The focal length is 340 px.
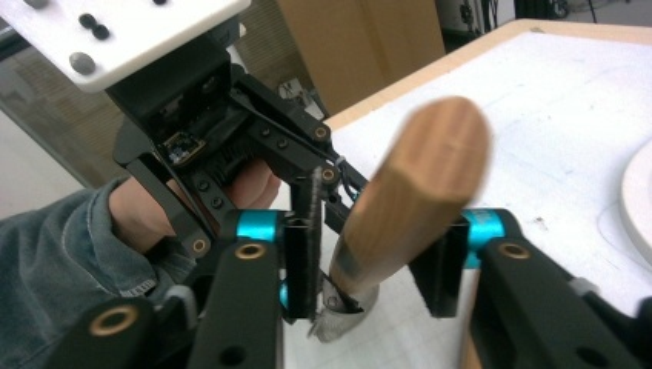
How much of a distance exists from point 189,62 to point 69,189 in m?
2.972

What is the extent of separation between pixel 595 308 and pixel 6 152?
3.103m

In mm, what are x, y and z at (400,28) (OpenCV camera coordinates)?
(383, -802, 1720)

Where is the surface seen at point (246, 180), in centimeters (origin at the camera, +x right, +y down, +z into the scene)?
(-4.4, -0.2, 18.4)

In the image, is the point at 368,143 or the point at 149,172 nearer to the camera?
the point at 149,172

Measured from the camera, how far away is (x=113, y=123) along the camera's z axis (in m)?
2.394

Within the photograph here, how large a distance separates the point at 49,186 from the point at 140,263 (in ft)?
9.361

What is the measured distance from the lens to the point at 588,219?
0.765 feet

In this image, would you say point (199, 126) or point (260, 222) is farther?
point (199, 126)

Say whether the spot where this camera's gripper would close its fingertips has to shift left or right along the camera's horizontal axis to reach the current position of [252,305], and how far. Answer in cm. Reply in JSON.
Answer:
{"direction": "left", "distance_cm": 2.1}

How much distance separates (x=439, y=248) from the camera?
0.261 feet

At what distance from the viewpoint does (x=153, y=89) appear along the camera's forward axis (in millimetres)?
122

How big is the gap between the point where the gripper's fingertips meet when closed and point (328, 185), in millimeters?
39

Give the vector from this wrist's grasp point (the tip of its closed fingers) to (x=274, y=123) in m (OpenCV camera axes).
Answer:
(-0.033, -0.035, 0.047)

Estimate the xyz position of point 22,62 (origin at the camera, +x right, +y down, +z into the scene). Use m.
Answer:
(-1.924, -0.768, 2.104)

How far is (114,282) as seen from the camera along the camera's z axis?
0.808 feet

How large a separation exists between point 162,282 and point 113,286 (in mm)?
36

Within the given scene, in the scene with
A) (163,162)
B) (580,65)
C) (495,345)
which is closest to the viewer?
(495,345)

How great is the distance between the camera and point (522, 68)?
16.71 inches

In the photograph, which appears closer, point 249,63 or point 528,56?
point 528,56

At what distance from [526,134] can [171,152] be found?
0.321 m

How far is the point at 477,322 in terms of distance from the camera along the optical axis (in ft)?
0.246

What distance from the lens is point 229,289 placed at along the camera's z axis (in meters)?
0.059

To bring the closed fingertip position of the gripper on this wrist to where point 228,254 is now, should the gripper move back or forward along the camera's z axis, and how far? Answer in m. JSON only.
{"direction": "back", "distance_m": 0.044}

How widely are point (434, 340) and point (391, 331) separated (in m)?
0.030

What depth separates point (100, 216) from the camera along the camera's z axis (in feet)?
0.777

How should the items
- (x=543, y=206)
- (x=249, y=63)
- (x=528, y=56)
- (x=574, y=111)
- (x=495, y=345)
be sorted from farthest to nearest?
1. (x=249, y=63)
2. (x=528, y=56)
3. (x=574, y=111)
4. (x=543, y=206)
5. (x=495, y=345)
